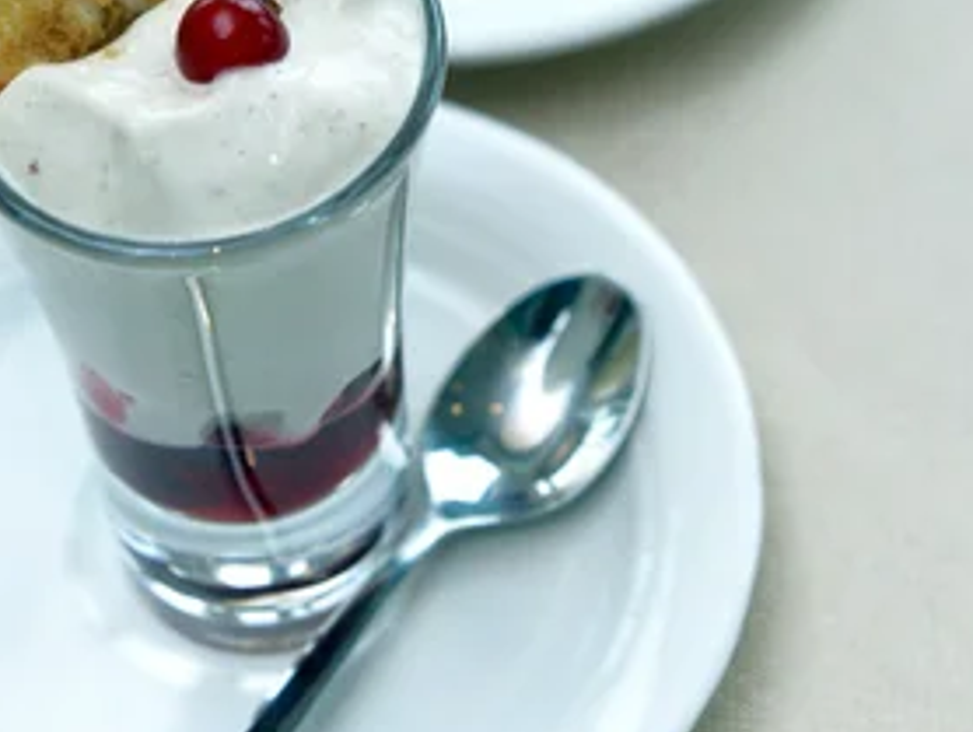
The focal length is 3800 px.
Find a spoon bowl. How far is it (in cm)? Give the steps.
Pixel: (533, 408)
Endpoints: (435, 537), (624, 292)
Span in the image = sqrt((624 - 435)^2 + (537 - 292)^2) = 309 px
Real span ≈ 3.7 cm
Depth = focal length * real span / span in the image = 3800 * 3.7 / 309 = 45.5 cm
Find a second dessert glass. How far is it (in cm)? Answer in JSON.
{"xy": [239, 373], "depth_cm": 42.3}
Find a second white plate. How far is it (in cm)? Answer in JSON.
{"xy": [103, 705], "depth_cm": 44.3}
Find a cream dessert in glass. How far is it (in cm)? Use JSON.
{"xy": [187, 124], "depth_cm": 40.2}
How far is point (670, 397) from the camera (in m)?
0.454
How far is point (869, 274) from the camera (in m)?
0.482
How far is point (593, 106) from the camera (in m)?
0.504
